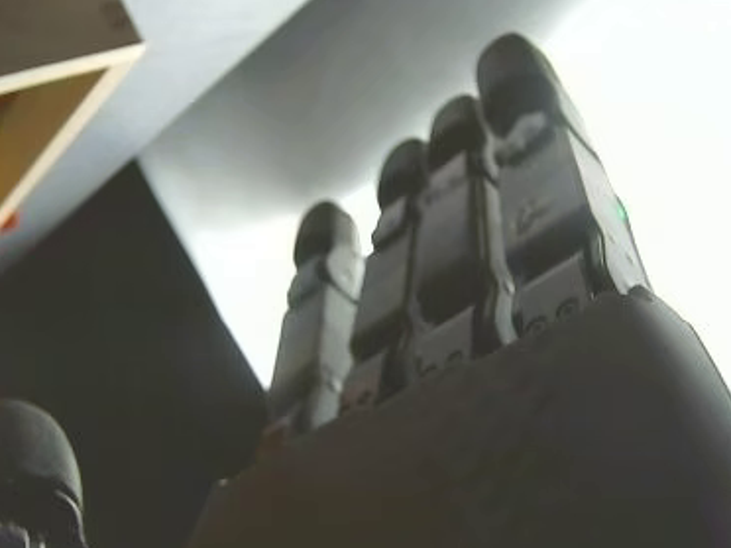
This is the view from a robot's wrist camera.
[request] Q: distance between the point at (114, 393) and the point at (205, 399)? Measure in centimeters.
[reply] Around 12.6 cm, point to point.
[request] Report the point-to-point distance between the point at (252, 262) and the point at (397, 81). Measure in centimeters.
[reply] Straight line: 25.2 cm.
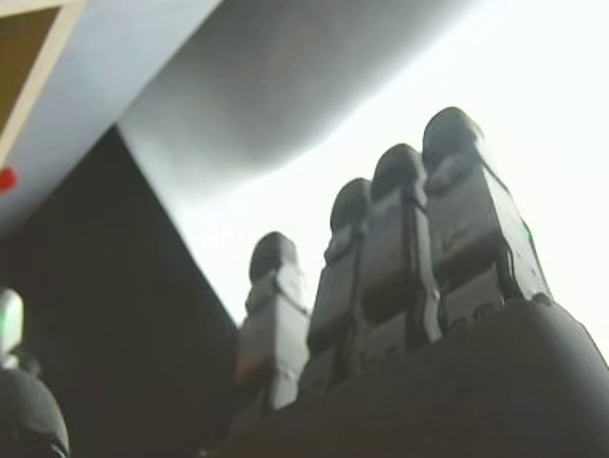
[request] Q: distance between the point at (341, 85) and the point at (254, 101)? Measure in centimeters.
[reply] Around 9.7 cm, point to point.
[request] Report the point-to-point distance between the point at (314, 74) and the point at (158, 406). Measure in centimeters.
[reply] Straight line: 54.7 cm.
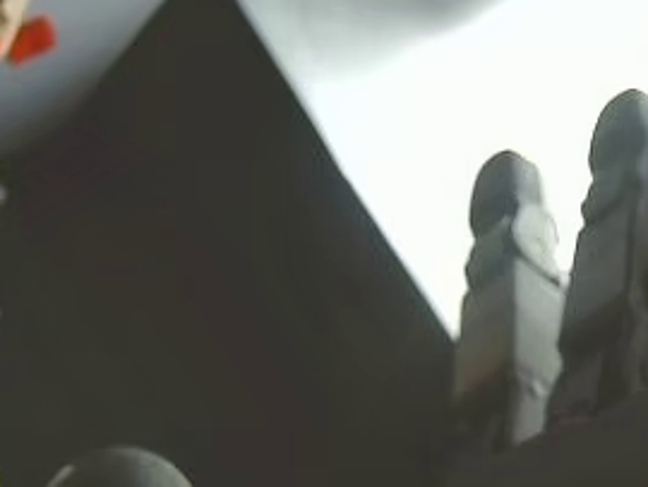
[request] Q: distance between the point at (303, 233) and the point at (138, 397)? Measure in centimeters.
[reply] Around 28.3 cm, point to point.
[request] Report the point-to-point distance between the point at (253, 106) and the point at (145, 365). Measure in centimeters.
[reply] Straight line: 33.3 cm.
